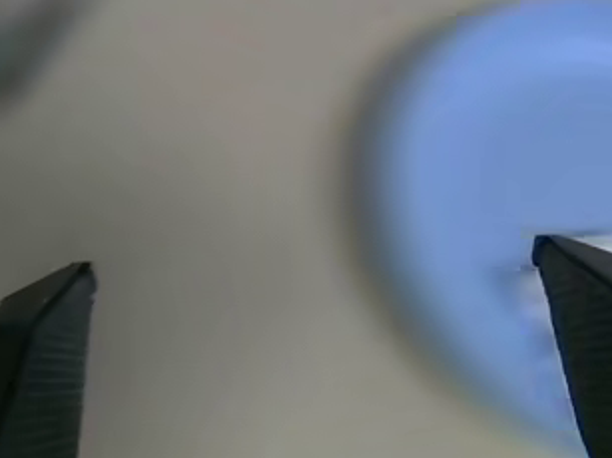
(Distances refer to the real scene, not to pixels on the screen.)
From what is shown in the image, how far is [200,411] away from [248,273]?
48 mm

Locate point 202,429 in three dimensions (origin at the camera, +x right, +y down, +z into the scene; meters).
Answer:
(-0.032, 0.062, 0.239)

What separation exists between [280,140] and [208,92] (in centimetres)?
3.2

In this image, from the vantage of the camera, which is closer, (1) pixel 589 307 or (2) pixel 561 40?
(1) pixel 589 307

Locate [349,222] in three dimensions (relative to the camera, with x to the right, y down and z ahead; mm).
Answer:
(15, -2, 275)

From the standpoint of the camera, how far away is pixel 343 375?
25.3cm

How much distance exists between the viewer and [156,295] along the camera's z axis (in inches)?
9.99

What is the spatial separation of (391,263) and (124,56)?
124 millimetres

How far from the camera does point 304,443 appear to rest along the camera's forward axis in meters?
0.242

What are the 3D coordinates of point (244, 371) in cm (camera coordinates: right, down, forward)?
(-2.0, 4.5, 24.9)

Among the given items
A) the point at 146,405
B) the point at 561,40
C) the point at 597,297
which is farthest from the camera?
the point at 561,40

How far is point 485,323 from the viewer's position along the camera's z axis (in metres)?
0.247

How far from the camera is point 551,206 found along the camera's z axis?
27.5cm

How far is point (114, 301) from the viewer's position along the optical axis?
251 mm

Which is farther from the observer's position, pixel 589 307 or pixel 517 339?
pixel 517 339

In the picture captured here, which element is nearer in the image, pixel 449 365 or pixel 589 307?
pixel 589 307

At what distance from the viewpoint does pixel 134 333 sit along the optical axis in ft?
0.813

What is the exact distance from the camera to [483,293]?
25.3 cm

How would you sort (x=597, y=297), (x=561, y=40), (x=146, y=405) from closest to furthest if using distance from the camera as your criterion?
1. (x=597, y=297)
2. (x=146, y=405)
3. (x=561, y=40)

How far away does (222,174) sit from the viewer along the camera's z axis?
27.4 cm

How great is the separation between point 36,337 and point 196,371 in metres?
0.152

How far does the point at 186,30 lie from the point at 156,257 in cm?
9.3

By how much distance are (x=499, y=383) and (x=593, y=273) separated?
0.437 ft
